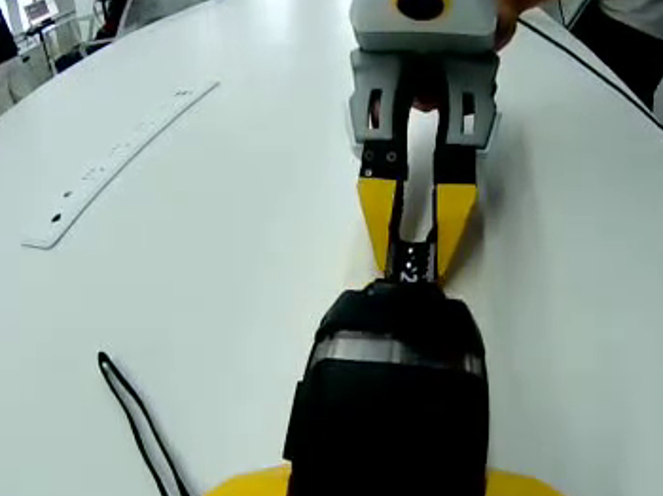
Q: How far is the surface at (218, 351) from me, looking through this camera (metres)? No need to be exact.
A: 0.19
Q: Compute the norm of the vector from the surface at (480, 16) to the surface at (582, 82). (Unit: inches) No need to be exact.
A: 17
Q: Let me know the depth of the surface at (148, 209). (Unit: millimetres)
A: 276
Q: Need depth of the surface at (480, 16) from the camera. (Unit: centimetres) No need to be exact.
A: 16
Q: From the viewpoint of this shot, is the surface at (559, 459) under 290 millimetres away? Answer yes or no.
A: yes
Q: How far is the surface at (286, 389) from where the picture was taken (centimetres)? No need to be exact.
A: 17
